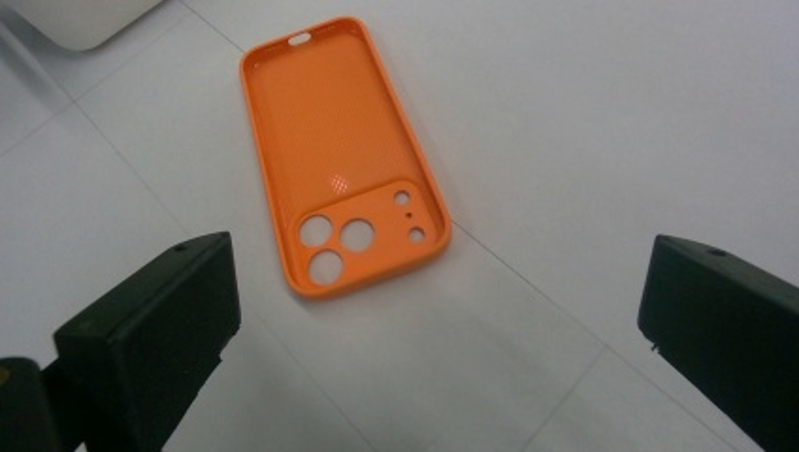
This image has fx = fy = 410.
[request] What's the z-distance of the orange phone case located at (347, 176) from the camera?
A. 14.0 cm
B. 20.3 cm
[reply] B. 20.3 cm
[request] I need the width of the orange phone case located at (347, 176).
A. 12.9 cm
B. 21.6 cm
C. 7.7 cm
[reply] C. 7.7 cm
